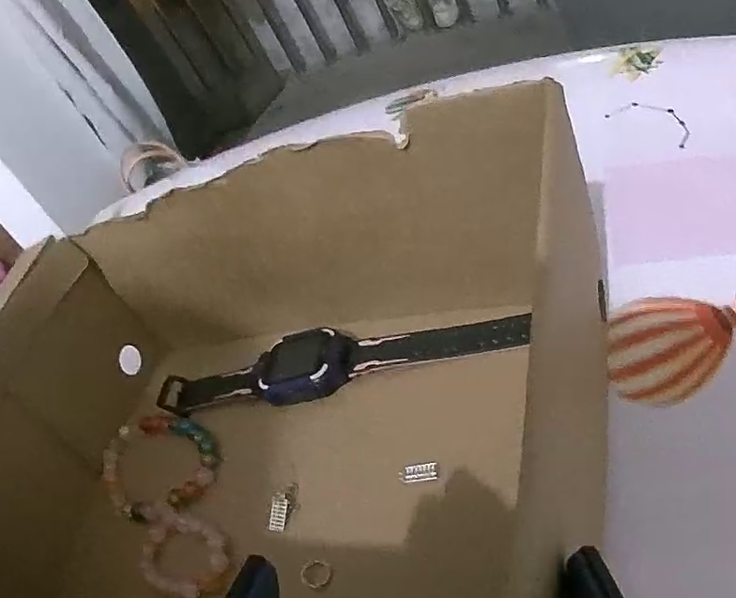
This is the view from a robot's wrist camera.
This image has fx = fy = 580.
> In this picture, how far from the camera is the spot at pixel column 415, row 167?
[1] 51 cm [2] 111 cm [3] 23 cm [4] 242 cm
3
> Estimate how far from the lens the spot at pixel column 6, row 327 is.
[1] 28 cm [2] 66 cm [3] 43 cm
1
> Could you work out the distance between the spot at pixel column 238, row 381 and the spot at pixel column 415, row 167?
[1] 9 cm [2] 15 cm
2
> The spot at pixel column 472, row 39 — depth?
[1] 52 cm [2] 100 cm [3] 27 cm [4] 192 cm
4
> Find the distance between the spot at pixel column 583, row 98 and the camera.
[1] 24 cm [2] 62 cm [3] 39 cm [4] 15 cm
3
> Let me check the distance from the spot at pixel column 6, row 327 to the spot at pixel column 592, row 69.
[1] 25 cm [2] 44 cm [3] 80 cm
2
